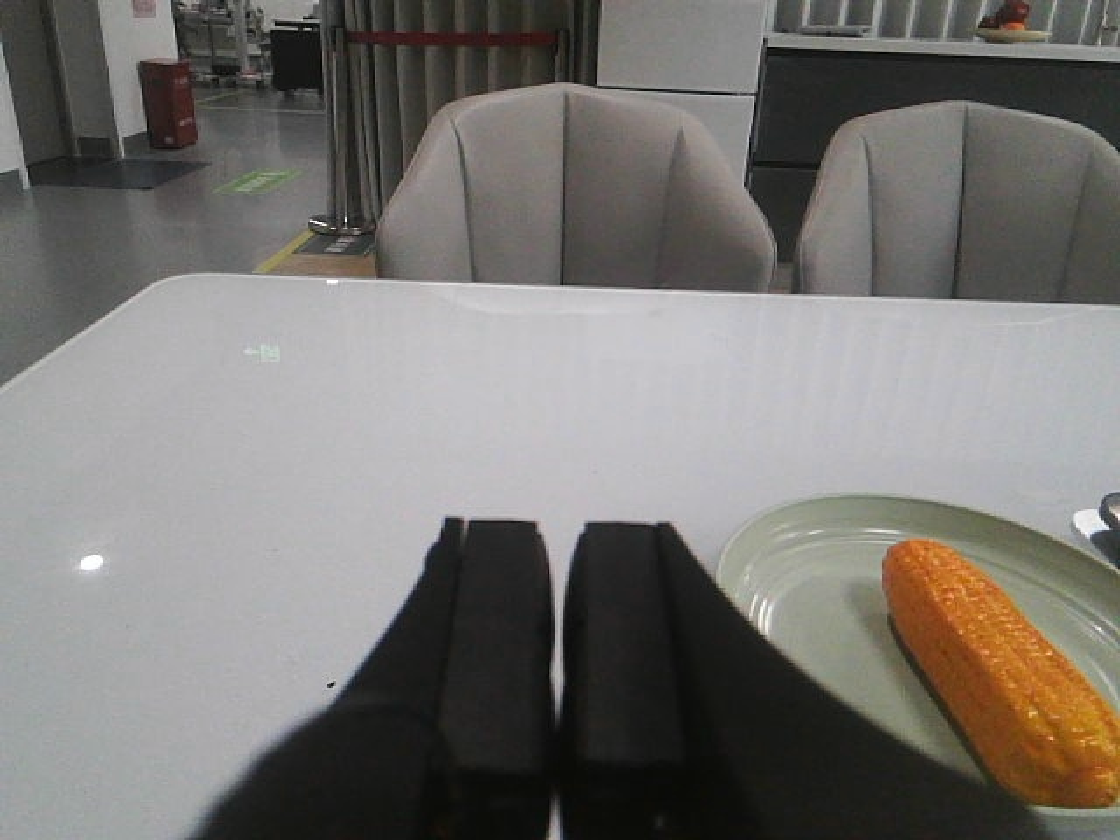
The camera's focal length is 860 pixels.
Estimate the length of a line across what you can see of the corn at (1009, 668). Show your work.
Real size ≈ 4.7 cm
Opposite edges: (955, 717), (1045, 637)
Apparent size = √((1045 − 955)² + (717 − 637)²) = 120 px
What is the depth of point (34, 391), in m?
0.597
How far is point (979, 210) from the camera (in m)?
1.151
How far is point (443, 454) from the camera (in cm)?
54.3
